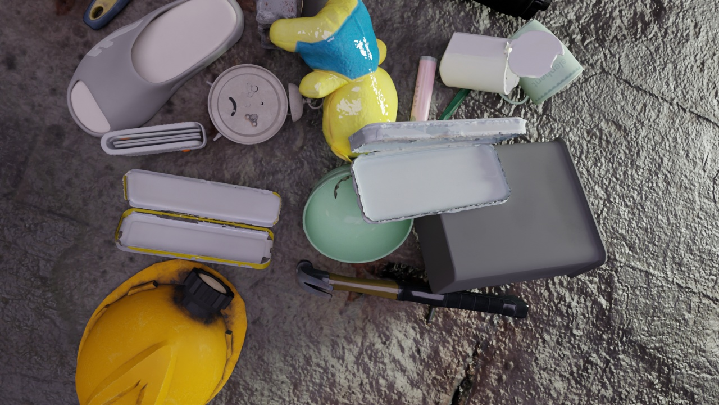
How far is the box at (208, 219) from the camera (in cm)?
70.5
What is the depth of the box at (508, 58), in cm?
70.7
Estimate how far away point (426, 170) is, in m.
0.574
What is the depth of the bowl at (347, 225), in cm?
71.7
